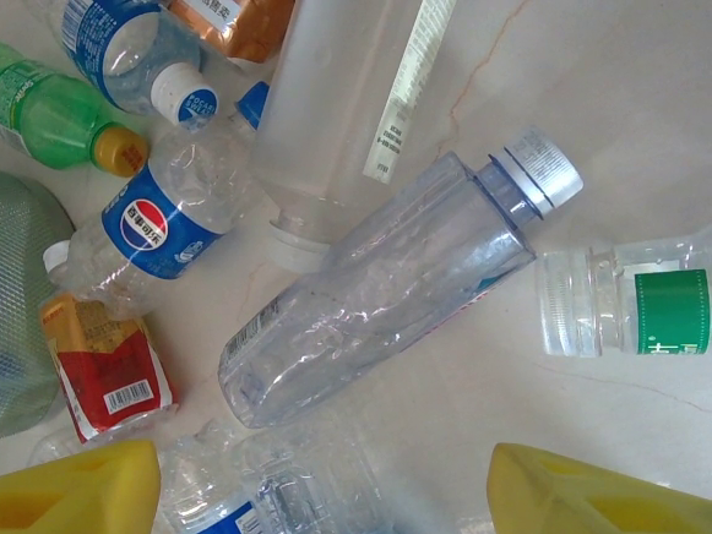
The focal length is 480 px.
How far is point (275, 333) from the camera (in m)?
0.22
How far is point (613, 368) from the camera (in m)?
0.20
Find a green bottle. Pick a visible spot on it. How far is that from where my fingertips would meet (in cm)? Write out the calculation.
Where the fingertips would meet: pixel (324, 466), depth ~ 9.4 cm
Green bottle: pixel (45, 113), depth ~ 29.6 cm
Forward = object depth - fingertip depth = 29.6 - 9.4 = 20.2 cm
Right of the fingertips ~ -17.0 cm
Down from the fingertips ~ -14.6 cm
Distance = sqrt(forward**2 + right**2 + down**2) = sqrt(20.2**2 + (-17.0)**2 + (-14.6)**2) = 30.2 cm
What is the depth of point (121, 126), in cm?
30.4
